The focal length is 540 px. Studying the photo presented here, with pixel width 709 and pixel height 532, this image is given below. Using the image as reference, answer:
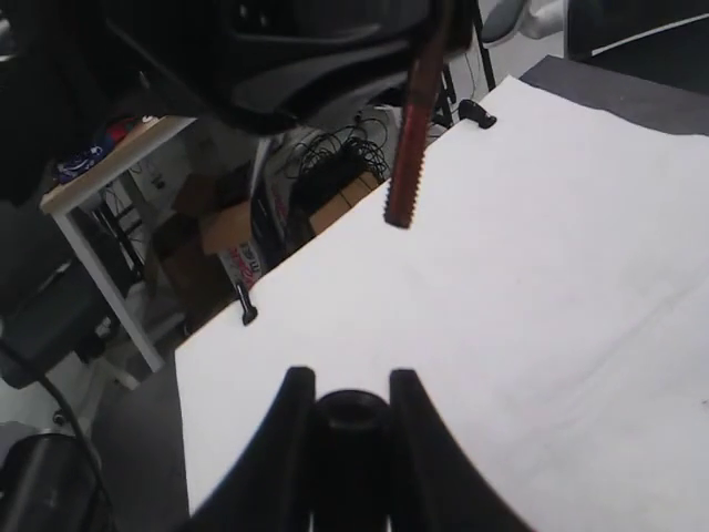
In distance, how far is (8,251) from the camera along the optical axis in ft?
3.429

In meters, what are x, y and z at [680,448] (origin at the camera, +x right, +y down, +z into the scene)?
(0.177, 0.115, 0.307)

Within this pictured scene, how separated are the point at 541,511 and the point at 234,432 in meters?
0.260

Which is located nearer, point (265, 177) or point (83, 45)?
point (83, 45)

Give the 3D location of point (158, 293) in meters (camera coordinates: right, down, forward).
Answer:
(-0.387, 0.098, 1.042)

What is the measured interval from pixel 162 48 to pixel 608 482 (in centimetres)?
31.8

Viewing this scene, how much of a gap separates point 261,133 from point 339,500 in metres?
0.111

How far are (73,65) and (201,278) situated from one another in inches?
38.59

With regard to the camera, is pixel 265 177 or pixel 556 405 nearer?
pixel 556 405

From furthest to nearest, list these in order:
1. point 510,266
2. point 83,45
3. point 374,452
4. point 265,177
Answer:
1. point 265,177
2. point 510,266
3. point 83,45
4. point 374,452

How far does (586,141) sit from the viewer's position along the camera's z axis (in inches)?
20.68

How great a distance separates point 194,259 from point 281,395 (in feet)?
3.330

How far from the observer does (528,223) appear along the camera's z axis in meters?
0.490

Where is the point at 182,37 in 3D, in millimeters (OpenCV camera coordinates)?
(-44, -49, 134)

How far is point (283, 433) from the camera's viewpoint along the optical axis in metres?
0.092

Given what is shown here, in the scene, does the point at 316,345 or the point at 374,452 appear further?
the point at 316,345

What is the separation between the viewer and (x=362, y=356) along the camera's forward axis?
18.23 inches

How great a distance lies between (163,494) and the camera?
1.472 feet

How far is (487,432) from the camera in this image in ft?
1.204

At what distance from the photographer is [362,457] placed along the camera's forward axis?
0.299ft

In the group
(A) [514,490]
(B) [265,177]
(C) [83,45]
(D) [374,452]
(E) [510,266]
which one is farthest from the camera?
(B) [265,177]

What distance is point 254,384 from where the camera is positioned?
50.0 cm

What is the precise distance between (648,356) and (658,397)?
29 mm
